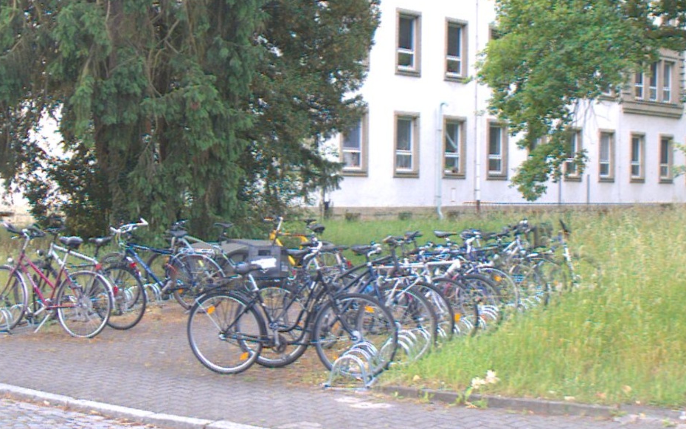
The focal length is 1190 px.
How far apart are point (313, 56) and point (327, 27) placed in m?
0.88

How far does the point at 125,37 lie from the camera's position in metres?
18.3

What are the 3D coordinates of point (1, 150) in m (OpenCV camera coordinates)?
(-6.05, -1.07, 20.70)

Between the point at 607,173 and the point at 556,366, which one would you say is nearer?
the point at 556,366

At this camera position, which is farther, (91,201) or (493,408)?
(91,201)

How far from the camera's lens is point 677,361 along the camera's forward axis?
9.41 meters

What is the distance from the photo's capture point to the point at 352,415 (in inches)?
346

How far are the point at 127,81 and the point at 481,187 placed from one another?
3000cm

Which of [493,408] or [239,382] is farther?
[239,382]

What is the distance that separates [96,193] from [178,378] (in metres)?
12.2

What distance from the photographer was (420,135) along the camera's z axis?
43750mm

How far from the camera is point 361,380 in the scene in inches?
391

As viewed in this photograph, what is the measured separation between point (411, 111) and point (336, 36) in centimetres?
2042

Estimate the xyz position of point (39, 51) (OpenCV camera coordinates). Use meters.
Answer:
(-4.71, -2.42, 18.16)

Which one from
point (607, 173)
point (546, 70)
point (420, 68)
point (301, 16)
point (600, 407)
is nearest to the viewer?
point (600, 407)

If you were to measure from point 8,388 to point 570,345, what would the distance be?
4.64m

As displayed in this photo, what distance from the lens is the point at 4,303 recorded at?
42.5ft

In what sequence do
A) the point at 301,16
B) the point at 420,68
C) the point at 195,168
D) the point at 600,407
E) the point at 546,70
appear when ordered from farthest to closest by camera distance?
the point at 420,68, the point at 546,70, the point at 301,16, the point at 195,168, the point at 600,407

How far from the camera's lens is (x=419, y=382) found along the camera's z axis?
31.3 feet

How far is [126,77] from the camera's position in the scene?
714 inches

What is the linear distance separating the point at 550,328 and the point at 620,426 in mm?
1654

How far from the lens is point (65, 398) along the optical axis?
30.8 ft

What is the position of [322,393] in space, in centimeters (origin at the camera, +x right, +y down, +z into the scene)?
(-17, 137, 957)
